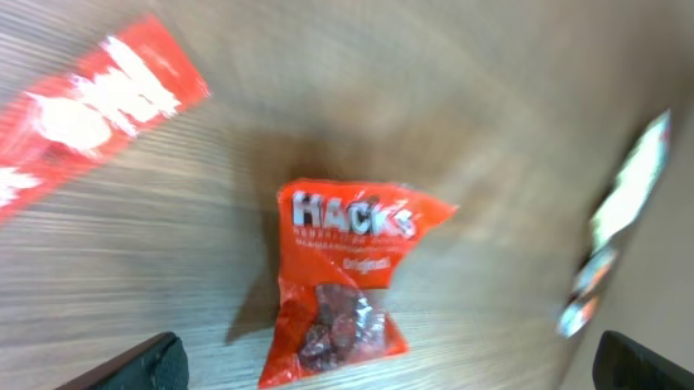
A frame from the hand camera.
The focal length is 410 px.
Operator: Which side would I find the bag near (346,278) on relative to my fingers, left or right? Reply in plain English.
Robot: Aligning the TCP with the bag near (346,278) requires a shift to the left.
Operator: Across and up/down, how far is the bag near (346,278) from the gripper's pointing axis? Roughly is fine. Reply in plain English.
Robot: The alignment correction needed for the bag near (346,278) in the end effector's frame is 0.03 m left and 0.07 m down.
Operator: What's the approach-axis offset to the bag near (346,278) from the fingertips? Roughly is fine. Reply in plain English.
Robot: Only counting the approach direction, the bag near (346,278) is forward of the fingertip plane by 0.12 m.
